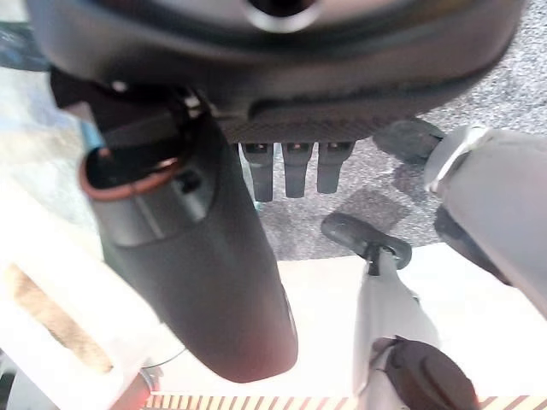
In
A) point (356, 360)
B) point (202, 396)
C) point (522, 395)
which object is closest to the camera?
point (356, 360)

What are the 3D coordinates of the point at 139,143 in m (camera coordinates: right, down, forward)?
(-0.025, -0.013, 0.049)

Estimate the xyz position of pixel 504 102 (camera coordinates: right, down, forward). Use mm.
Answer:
(423, -199, 468)

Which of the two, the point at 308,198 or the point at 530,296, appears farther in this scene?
the point at 308,198

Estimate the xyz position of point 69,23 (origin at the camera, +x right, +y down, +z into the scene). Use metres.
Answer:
(-0.031, -0.029, 0.039)

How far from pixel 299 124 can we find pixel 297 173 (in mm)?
87

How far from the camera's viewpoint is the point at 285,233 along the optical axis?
68.8cm

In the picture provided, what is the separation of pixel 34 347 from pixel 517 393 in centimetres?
106.1

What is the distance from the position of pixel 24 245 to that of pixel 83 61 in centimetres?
42.9

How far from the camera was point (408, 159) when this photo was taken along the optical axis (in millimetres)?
507

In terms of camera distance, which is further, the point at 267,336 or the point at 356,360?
the point at 356,360

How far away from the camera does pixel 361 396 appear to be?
26.7 cm

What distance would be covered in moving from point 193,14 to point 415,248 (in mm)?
664

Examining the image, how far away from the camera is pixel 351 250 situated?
631 mm

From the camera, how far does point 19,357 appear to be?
0.430 meters

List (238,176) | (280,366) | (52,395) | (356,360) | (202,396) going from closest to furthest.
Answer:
(238,176)
(280,366)
(356,360)
(52,395)
(202,396)

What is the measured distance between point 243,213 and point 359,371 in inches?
12.38

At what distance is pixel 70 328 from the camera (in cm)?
37.8

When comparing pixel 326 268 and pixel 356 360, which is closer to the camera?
pixel 356 360

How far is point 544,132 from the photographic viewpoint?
0.430m

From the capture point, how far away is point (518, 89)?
0.457 metres

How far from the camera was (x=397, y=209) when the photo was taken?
22.92 inches
